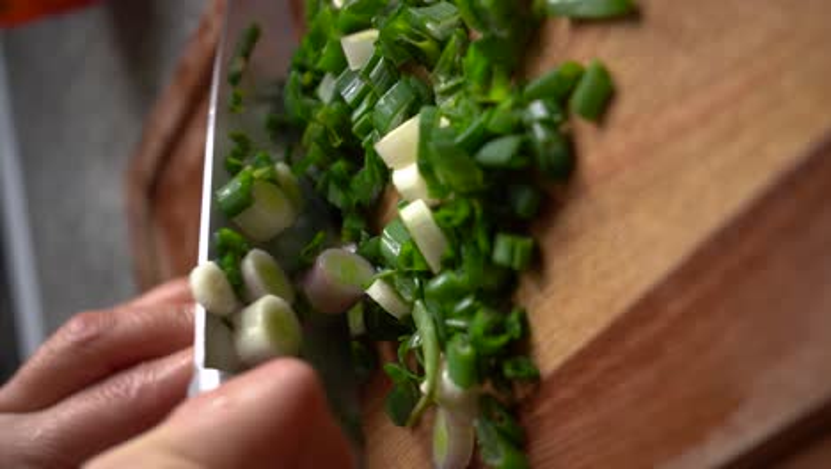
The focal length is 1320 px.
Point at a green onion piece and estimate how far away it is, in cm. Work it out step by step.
Location: (427, 357)
Edges: (414, 423), (423, 302)
Span in the image = √((423 − 414)² + (423 − 302)²) = 121 px
Physical span ≈ 3.0 cm
Depth = focal length × physical span ÷ span in the image = 1320 × 3.0 ÷ 121 = 32.7 cm
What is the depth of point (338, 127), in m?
0.366
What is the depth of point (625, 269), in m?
0.301
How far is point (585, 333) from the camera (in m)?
0.311
